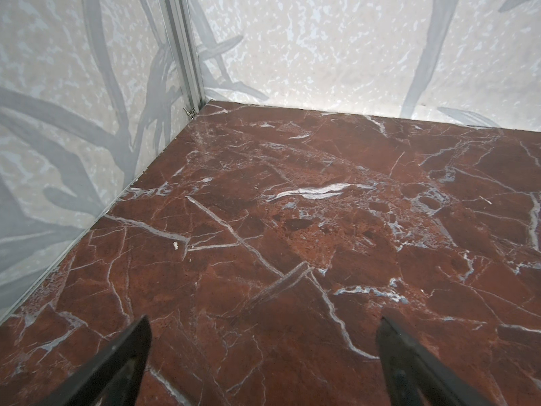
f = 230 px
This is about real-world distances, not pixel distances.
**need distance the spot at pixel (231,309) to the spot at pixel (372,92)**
Straight line: 39.0 cm.

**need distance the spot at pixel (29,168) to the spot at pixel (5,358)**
Straight line: 16.4 cm.

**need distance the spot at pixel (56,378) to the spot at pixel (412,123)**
Straight line: 47.4 cm.

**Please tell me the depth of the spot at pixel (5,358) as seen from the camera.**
15.3 cm from the camera.

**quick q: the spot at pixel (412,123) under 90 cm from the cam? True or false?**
True

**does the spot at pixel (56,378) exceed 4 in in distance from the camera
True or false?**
True

